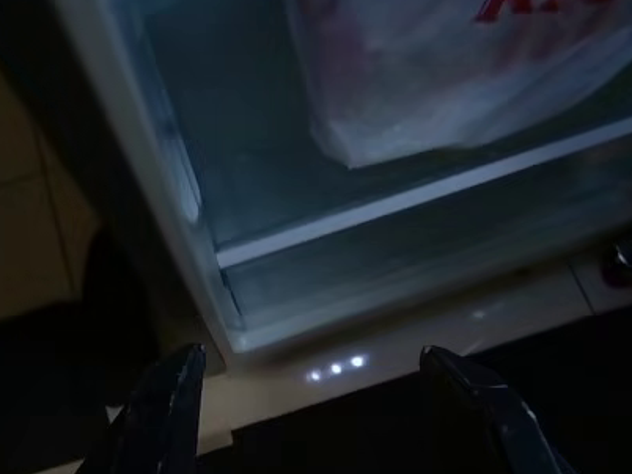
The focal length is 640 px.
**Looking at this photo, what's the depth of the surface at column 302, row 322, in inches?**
28.6 inches or so.

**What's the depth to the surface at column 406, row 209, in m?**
It's roughly 0.513 metres from the lens.

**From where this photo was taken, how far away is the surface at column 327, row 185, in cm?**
Approximately 52.7 centimetres.

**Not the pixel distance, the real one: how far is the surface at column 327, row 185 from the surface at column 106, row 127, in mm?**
approx 285 millimetres

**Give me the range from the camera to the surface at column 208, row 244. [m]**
0.471 metres from the camera.

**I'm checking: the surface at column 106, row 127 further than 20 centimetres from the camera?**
Yes.

